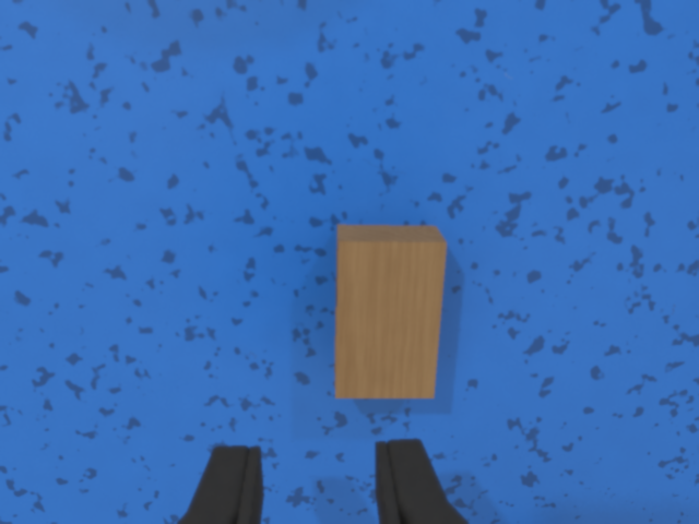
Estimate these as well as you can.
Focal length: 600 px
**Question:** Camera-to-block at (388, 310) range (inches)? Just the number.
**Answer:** 5.4

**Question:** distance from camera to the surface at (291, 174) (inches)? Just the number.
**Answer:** 5.5

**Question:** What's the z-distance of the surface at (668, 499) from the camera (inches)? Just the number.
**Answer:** 7.0

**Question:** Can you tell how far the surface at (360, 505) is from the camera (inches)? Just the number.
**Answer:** 6.8

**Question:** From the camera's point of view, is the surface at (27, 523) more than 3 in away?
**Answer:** yes

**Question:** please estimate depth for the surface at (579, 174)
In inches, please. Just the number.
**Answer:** 5.6

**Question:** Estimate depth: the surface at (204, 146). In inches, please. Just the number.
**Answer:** 5.4

